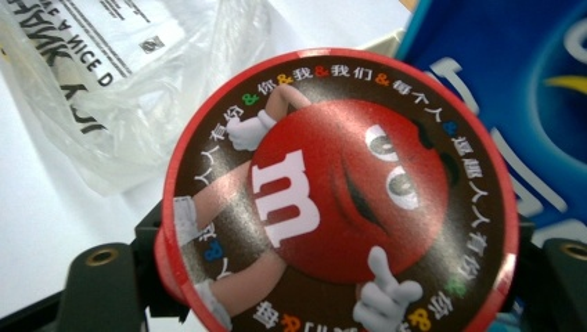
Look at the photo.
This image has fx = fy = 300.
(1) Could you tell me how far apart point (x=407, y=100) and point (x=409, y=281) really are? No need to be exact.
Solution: 0.04 m.
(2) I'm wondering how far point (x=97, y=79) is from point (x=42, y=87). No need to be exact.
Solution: 0.09 m.
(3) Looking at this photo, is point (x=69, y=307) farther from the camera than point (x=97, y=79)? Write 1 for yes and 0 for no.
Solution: 0
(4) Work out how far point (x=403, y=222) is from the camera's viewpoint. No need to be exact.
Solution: 0.07 m.
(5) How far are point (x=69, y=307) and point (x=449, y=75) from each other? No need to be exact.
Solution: 0.15 m.
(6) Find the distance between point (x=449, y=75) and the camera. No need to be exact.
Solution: 0.14 m.
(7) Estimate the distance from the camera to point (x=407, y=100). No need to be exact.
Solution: 0.08 m.
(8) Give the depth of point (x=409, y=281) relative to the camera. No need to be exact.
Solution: 0.06 m.
